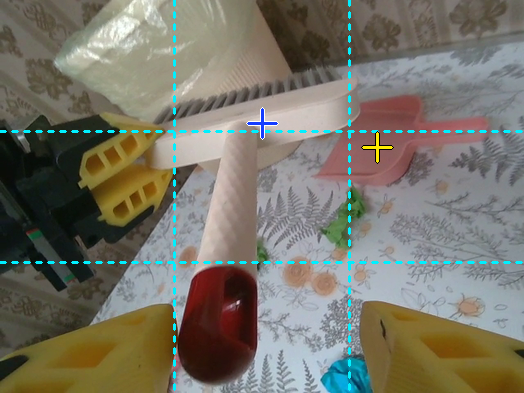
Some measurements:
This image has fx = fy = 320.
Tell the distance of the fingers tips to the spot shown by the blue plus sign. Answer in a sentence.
The fingertips are 13.2 centimeters from the spot shown by the blue plus sign.
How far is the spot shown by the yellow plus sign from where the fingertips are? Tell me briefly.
Approximately 38.6 centimeters.
